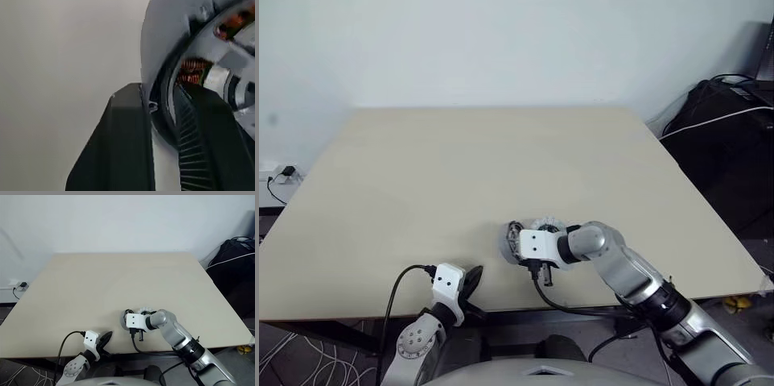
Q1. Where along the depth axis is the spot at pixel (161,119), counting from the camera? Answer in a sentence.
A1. Its depth is about 0.098 m.

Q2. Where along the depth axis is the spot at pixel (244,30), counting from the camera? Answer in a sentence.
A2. Its depth is about 0.082 m.

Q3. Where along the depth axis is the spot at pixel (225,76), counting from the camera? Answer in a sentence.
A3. Its depth is about 0.091 m.

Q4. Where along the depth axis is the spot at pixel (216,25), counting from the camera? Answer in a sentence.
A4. Its depth is about 0.078 m.

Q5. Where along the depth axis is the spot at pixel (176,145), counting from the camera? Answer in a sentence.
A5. Its depth is about 0.102 m.

